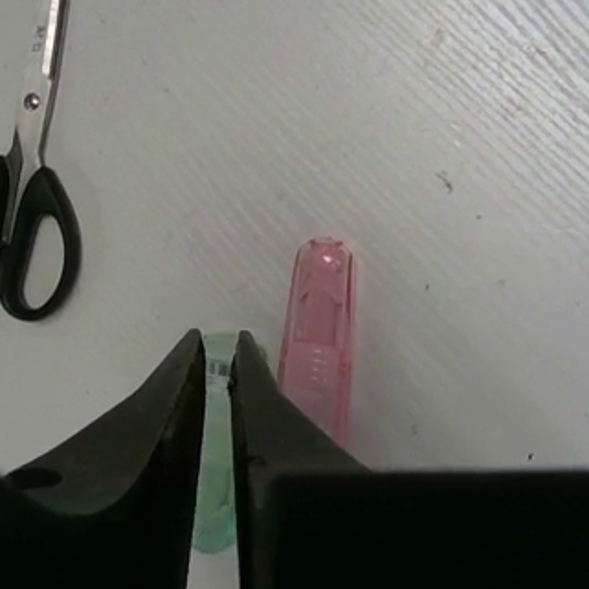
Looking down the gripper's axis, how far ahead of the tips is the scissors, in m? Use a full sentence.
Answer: The approach-axis offset between the TCP and the scissors is 0.124 metres.
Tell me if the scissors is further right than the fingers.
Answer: no
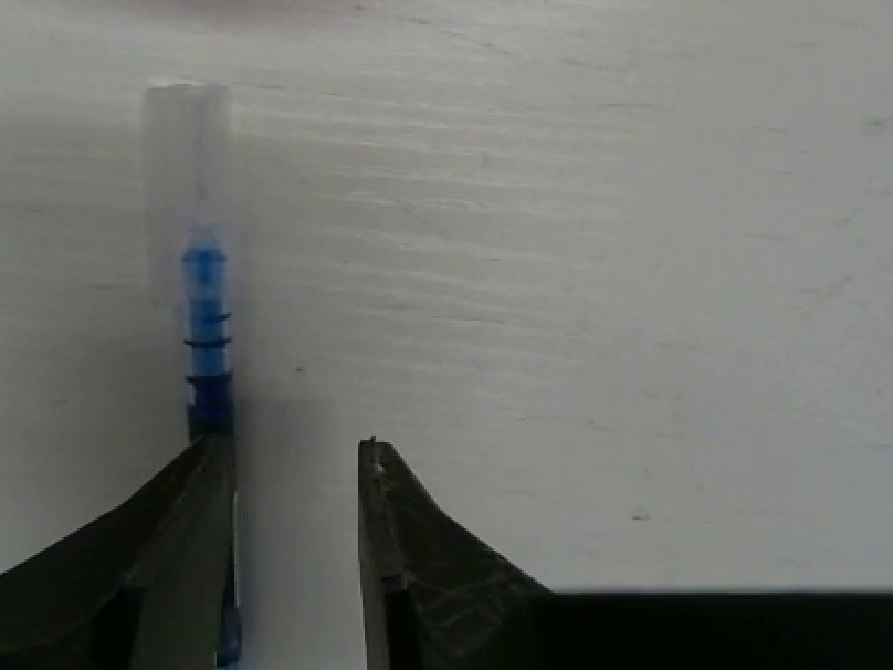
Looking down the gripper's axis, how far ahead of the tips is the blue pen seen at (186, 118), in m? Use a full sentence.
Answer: The approach-axis offset between the TCP and the blue pen seen at (186, 118) is 0.058 metres.
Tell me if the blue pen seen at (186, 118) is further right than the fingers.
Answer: no
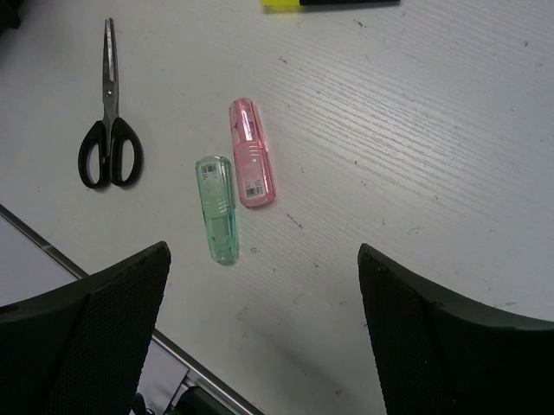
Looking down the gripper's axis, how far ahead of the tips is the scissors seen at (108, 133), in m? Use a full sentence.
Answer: The approach-axis offset between the TCP and the scissors is 0.163 metres.
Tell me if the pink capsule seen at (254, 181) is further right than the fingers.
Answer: no
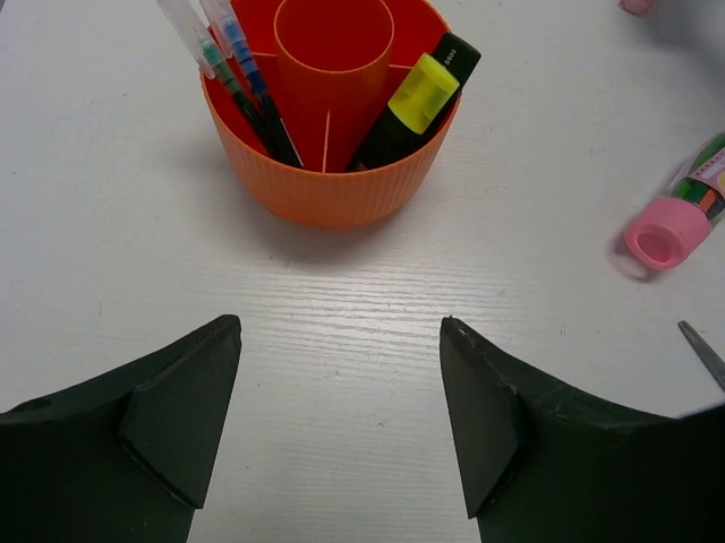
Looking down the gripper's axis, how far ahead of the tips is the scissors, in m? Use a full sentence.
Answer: The approach-axis offset between the TCP and the scissors is 0.067 metres.
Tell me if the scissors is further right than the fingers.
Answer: yes
